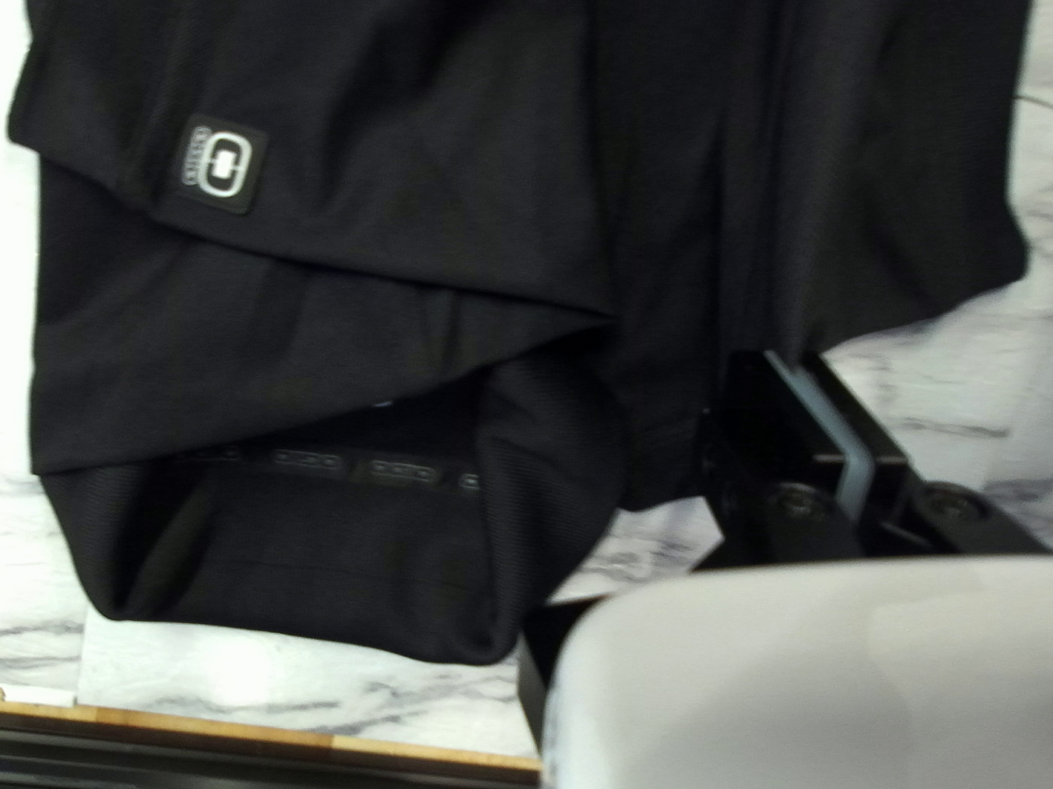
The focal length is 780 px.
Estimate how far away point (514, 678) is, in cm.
29.7
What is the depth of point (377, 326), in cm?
20.7
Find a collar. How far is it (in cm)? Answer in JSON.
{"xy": [312, 545], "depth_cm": 26.0}
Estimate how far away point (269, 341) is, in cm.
20.7
